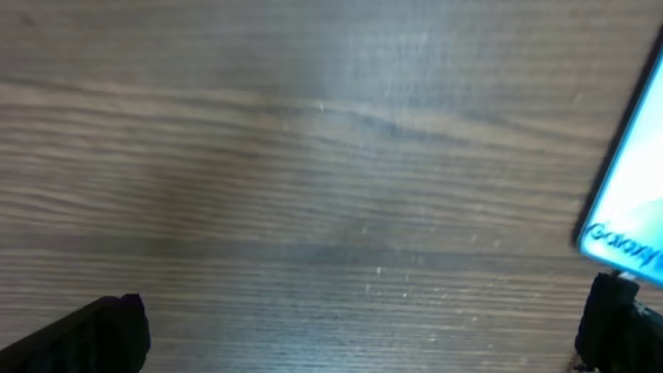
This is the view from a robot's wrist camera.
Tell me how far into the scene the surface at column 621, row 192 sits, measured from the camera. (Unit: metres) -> about 0.230 metres
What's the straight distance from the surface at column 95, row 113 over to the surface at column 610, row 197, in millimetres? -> about 262 millimetres
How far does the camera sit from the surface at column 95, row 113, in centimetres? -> about 21.2 centimetres
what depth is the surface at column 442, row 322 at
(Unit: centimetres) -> about 24.0 centimetres
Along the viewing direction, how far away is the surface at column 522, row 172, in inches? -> about 9.1 inches
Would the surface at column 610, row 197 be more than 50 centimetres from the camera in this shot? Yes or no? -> no
